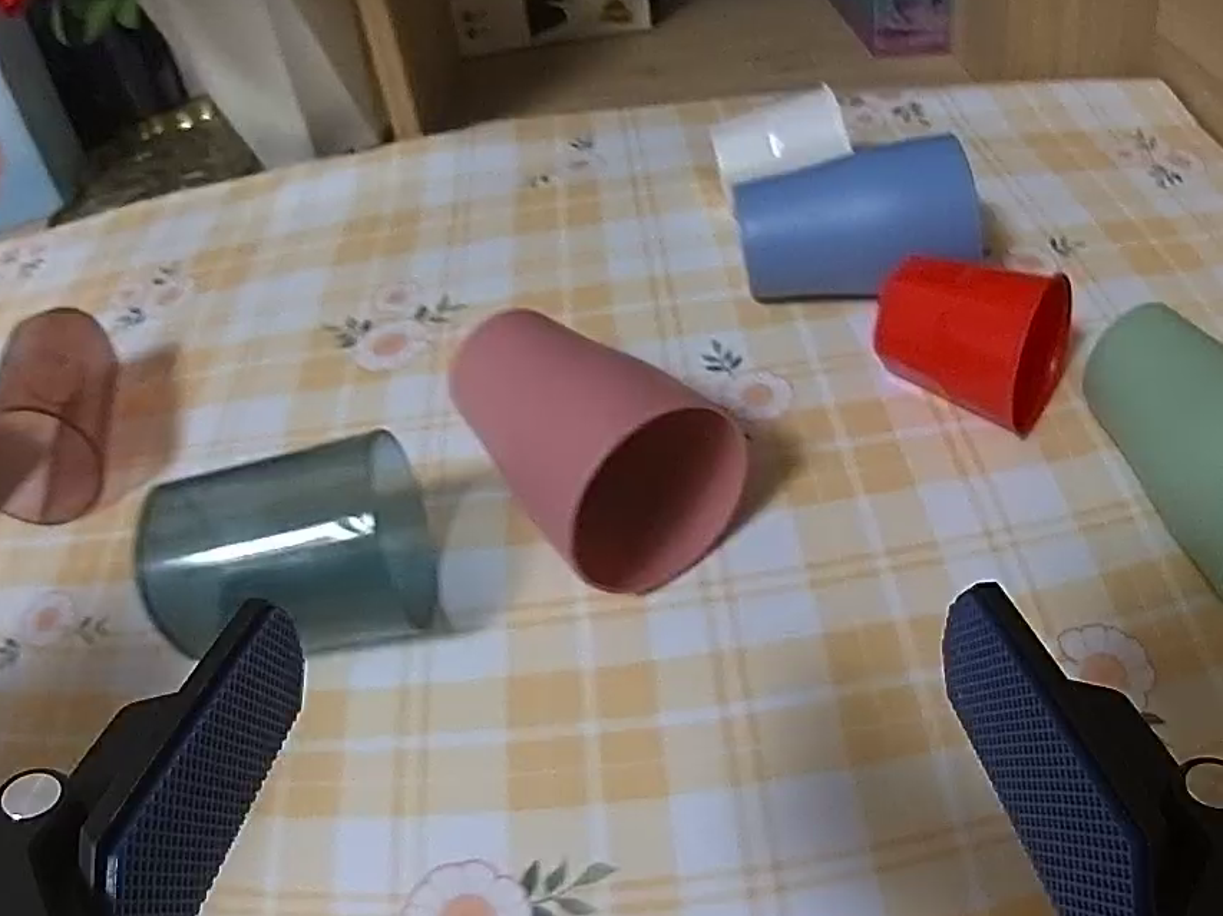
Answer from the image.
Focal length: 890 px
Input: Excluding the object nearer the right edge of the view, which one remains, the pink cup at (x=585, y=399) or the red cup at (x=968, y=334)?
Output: The pink cup.
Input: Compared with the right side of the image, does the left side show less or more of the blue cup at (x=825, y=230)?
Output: Less.
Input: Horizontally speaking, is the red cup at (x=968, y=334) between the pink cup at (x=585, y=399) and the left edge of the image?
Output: No.
